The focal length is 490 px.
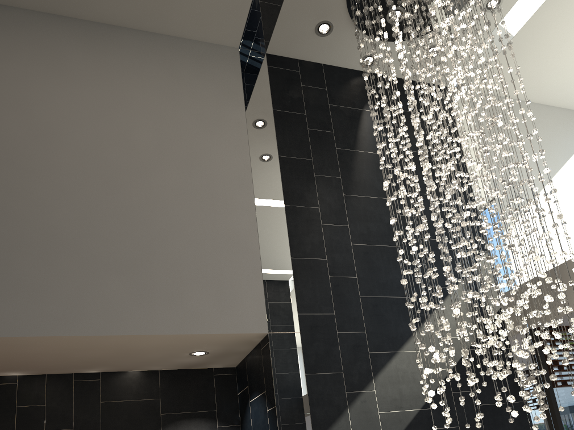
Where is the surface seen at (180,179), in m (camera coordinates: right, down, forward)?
(-0.97, -0.31, 4.67)

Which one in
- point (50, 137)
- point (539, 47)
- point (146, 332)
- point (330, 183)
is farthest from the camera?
point (539, 47)

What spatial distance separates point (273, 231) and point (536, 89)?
4.27 metres

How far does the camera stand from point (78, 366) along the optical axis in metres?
4.48

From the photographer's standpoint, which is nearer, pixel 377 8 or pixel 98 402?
pixel 98 402

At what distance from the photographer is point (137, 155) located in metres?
4.65

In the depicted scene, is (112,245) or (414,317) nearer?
(112,245)

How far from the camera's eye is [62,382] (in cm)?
460

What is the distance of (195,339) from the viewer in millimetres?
4099

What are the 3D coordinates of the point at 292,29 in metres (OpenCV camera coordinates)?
(0.06, -1.84, 5.59)

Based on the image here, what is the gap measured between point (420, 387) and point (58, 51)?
14.9 feet

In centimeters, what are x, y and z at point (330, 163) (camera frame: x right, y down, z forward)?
(45, -51, 535)

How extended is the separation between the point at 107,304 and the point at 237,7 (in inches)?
124

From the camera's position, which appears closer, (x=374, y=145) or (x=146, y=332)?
(x=146, y=332)

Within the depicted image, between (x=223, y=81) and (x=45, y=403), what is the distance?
3656mm

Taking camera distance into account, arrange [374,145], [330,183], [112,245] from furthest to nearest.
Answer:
[374,145]
[330,183]
[112,245]

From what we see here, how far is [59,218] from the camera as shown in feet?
13.5

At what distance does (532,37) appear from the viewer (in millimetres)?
6063

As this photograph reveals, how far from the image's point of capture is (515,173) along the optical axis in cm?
451

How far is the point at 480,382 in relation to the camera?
15.1 feet

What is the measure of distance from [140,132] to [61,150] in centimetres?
71

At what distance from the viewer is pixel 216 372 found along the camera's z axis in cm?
512

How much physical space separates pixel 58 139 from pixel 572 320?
4.32 meters
